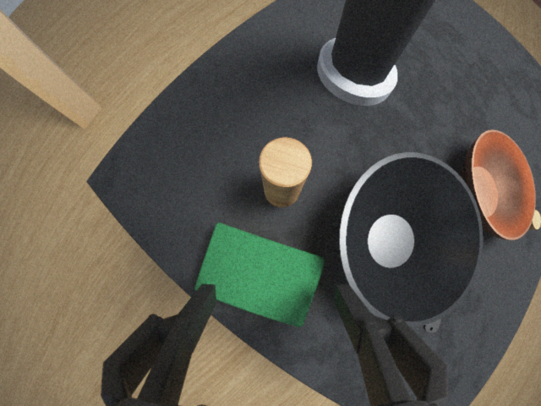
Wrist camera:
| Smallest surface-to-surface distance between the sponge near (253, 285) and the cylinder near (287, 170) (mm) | 31 |
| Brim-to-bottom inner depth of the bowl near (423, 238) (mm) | 56 |
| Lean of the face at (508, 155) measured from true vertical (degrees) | 24 |
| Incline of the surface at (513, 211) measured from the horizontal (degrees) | 53 |
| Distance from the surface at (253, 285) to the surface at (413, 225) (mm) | 158 |
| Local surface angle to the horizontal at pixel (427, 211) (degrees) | 54 |
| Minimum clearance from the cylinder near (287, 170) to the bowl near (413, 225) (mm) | 32 |
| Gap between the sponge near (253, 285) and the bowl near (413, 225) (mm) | 22 |
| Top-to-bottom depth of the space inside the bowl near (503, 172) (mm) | 44 |
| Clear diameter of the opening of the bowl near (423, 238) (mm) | 125 |
